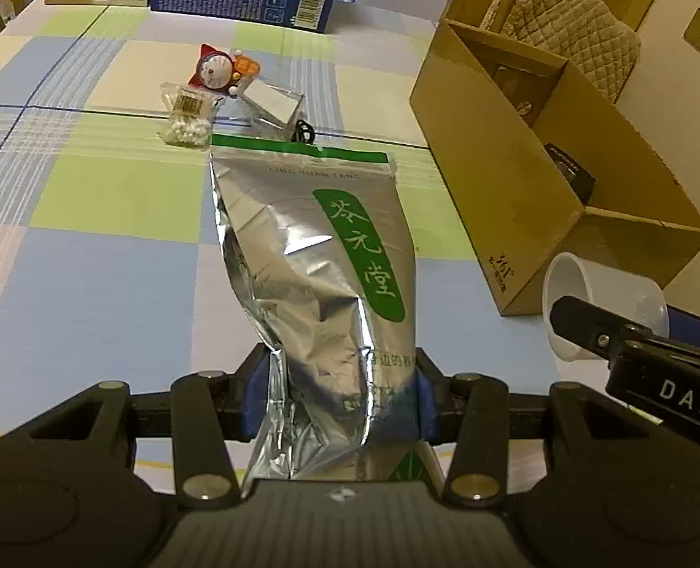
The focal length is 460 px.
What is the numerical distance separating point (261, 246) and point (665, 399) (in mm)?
140

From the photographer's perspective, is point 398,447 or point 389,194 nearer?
point 398,447

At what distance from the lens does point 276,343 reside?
0.134 meters

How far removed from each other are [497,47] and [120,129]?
464 mm

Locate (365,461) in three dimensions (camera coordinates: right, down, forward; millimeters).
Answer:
(4, 51, 123)

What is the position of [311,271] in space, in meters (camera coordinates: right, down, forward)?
(-0.012, -0.004, 0.139)

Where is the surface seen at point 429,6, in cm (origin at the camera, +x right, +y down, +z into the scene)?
(18.4, -62.2, 88.6)

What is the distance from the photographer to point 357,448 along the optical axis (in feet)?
0.403

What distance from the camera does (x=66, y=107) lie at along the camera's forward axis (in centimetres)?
39.8

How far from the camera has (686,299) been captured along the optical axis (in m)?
0.793

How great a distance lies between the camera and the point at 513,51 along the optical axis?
1.711 feet

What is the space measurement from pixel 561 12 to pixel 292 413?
3.279 ft

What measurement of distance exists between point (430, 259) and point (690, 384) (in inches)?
12.06

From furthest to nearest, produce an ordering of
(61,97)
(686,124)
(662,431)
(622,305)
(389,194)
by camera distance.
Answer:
(686,124) → (61,97) → (622,305) → (389,194) → (662,431)

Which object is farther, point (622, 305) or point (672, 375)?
point (622, 305)

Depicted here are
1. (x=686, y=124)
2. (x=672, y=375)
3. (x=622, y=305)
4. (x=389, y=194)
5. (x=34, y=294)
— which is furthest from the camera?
(x=686, y=124)

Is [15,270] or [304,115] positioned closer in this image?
[15,270]

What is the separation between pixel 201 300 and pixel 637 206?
0.471m

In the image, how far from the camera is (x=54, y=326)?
266 millimetres

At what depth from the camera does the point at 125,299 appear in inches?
11.73

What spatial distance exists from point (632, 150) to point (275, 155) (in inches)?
18.71

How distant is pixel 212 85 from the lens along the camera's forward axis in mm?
459

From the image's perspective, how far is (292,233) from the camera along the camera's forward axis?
0.476ft
